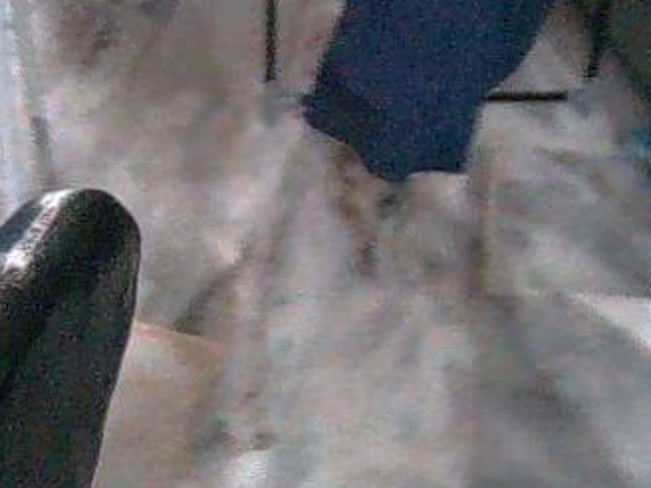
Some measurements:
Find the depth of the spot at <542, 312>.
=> From the lens, the spot at <542, 312> is about 103.4 cm away.
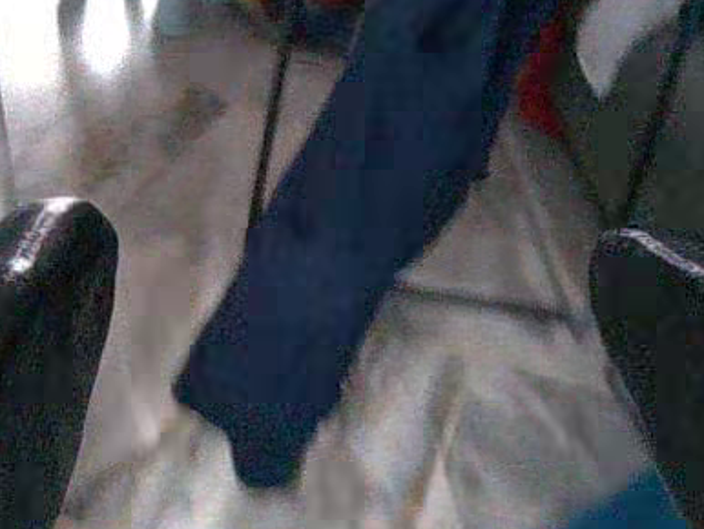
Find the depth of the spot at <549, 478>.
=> From the lens, the spot at <549, 478> is about 99.9 cm away.
